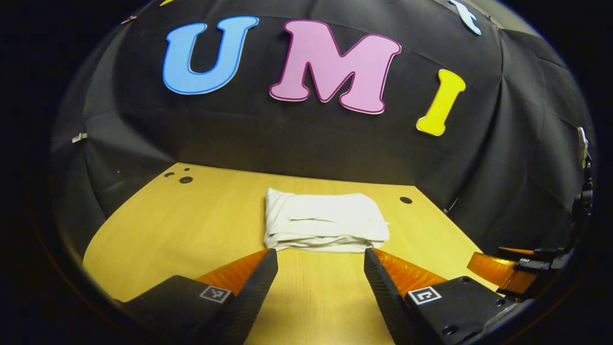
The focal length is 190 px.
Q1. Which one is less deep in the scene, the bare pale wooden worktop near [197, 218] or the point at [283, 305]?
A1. the point at [283, 305]

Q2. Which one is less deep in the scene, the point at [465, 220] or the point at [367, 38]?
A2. the point at [367, 38]

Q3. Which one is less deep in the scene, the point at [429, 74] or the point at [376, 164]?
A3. the point at [429, 74]

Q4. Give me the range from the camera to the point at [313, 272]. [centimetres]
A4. 34.5 cm

